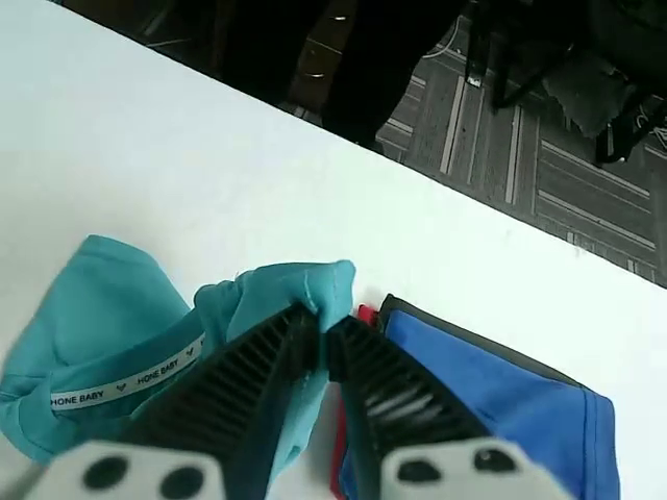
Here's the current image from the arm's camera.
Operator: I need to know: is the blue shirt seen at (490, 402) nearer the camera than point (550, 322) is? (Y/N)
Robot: Y
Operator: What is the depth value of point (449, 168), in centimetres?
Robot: 147.4
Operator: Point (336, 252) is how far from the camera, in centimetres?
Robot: 38.4
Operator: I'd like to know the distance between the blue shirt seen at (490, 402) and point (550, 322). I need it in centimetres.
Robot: 15.0
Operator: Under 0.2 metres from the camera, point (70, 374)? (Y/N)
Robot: N
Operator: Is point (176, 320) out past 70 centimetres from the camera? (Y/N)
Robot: N
